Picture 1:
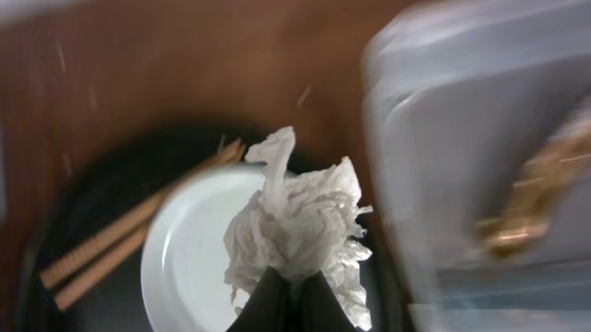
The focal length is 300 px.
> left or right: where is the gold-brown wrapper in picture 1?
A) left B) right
B) right
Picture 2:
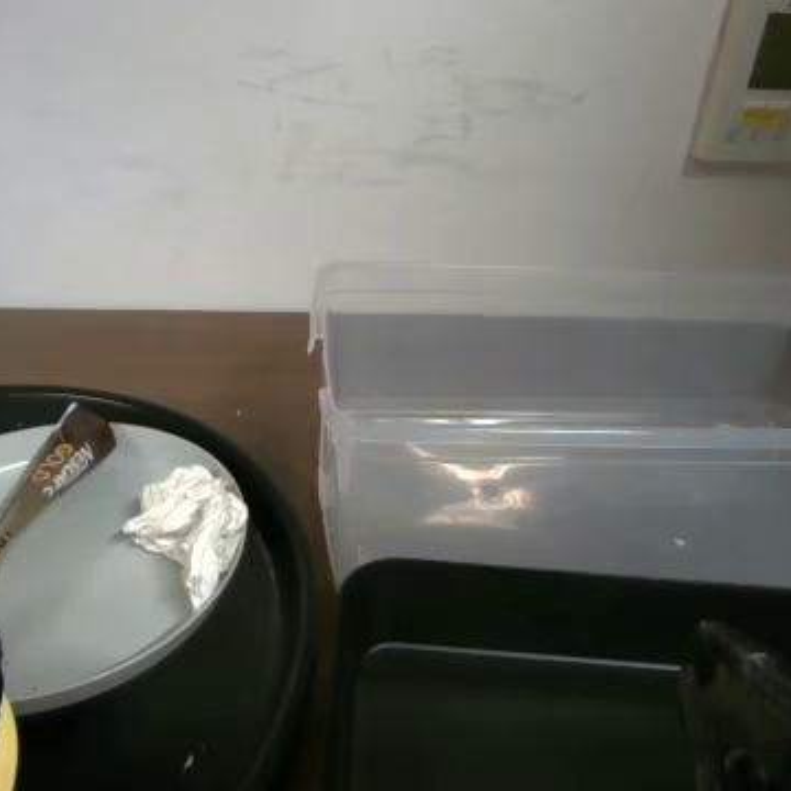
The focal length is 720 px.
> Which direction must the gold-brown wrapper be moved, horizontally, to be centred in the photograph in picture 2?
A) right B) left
A) right
